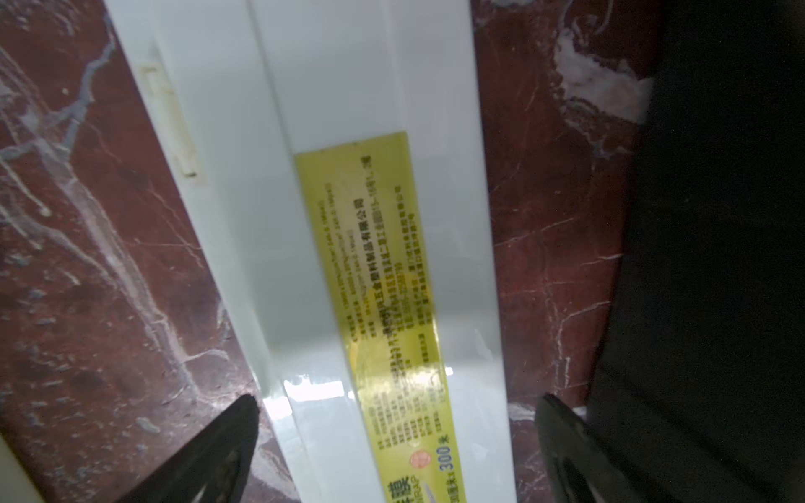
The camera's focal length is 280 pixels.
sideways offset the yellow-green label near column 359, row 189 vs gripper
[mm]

11 millimetres to the left.

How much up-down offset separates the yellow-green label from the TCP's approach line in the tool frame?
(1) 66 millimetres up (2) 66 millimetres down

1

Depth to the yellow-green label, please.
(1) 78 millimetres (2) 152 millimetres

1

